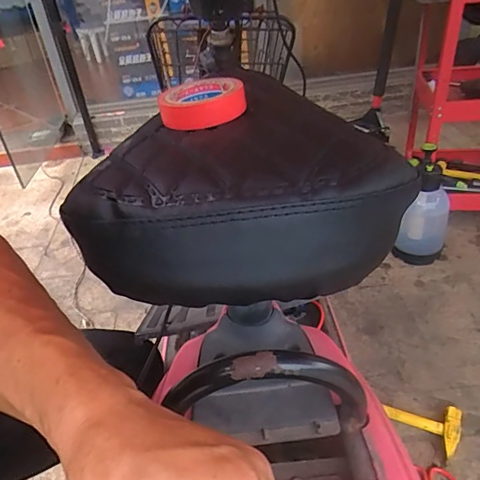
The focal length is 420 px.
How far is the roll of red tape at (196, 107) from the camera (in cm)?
27.8
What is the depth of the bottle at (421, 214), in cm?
123.9
